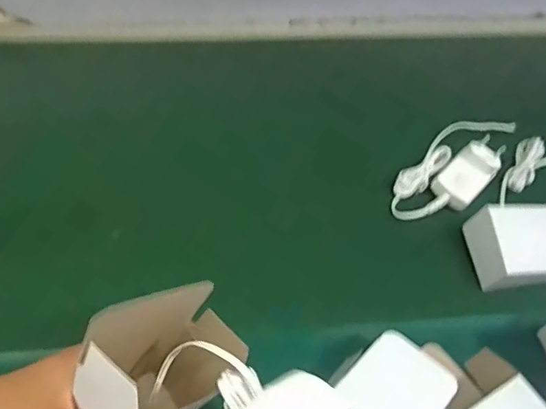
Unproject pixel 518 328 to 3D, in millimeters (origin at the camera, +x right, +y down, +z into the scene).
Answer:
(207, 106, 452)

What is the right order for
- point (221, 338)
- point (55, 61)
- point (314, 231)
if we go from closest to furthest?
1. point (221, 338)
2. point (314, 231)
3. point (55, 61)

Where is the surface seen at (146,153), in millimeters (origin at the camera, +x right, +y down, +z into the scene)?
(-143, -57, 591)

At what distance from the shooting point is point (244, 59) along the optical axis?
616 millimetres

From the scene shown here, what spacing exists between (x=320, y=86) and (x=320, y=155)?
7.9 cm

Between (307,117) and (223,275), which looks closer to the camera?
(223,275)

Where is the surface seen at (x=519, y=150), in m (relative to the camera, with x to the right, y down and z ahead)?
(0.264, -0.057, 0.590)

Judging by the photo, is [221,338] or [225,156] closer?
[221,338]

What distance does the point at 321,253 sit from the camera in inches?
23.16

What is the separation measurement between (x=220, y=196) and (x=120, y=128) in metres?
0.133

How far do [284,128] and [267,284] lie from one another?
8.61 inches

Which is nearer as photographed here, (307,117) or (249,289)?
(249,289)

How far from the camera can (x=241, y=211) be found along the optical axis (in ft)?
1.979

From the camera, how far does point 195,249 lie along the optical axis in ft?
1.572

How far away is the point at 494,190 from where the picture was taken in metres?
0.537

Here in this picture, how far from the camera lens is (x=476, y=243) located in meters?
0.484

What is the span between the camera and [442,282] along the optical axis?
526mm

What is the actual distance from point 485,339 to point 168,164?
14.56 inches

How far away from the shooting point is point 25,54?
667 millimetres

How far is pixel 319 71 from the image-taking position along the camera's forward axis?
2.052 ft

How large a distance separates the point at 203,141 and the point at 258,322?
0.241 meters

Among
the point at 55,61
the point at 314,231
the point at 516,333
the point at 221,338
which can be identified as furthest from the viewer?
the point at 55,61

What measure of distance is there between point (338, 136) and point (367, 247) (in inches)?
5.24
